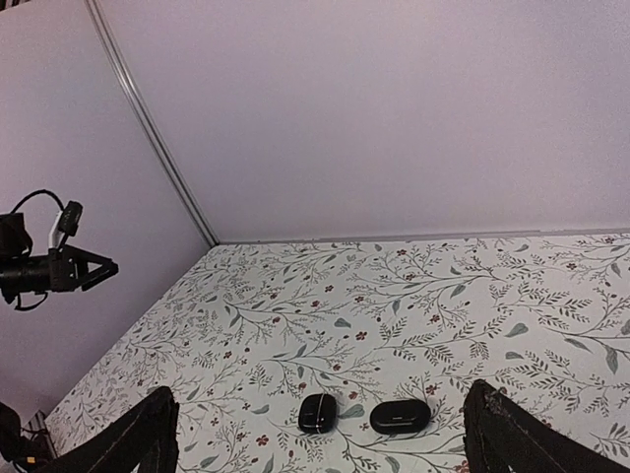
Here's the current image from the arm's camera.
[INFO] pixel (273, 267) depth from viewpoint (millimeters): 736
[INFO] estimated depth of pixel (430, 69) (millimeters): 444
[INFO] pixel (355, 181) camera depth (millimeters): 638
